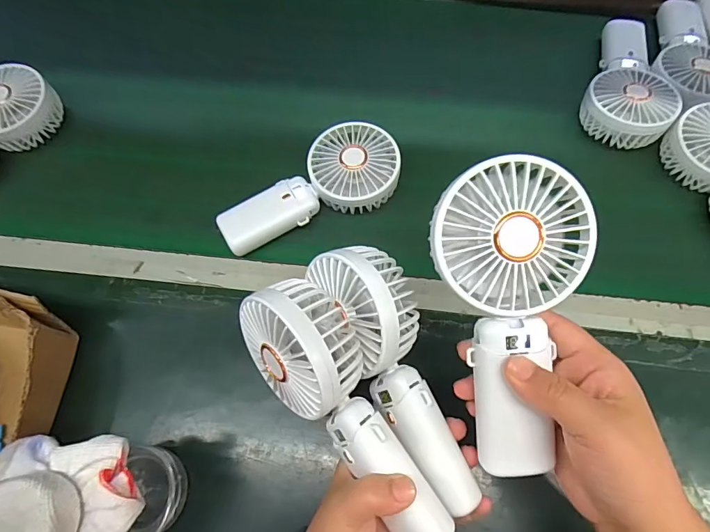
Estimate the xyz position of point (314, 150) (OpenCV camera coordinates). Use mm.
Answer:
(-39, -112, 422)

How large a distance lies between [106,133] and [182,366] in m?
0.293

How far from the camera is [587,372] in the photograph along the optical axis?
24.3 cm

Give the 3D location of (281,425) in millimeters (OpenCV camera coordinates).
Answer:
(-60, 129, 351)

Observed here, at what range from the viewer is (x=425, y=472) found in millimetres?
267

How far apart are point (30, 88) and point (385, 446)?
49.9 centimetres

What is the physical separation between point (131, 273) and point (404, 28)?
17.12 inches

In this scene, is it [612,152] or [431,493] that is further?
[612,152]

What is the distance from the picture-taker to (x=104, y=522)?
0.217m

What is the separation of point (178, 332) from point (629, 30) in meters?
0.589

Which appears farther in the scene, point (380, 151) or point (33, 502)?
point (380, 151)

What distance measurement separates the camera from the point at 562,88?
0.499m

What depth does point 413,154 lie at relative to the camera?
450 mm

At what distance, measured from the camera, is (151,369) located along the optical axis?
365 mm

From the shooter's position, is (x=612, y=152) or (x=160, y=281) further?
(x=612, y=152)

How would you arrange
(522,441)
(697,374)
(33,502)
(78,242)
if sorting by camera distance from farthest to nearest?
(78,242)
(697,374)
(522,441)
(33,502)

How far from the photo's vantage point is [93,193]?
44.5cm

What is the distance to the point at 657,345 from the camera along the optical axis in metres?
0.370

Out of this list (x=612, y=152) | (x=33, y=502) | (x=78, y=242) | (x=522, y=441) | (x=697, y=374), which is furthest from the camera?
(x=612, y=152)

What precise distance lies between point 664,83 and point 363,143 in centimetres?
32.4

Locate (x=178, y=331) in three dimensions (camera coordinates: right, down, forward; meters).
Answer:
(-0.153, 0.057, 0.374)

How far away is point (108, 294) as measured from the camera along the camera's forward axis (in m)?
0.388

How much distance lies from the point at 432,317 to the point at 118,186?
34.4 cm
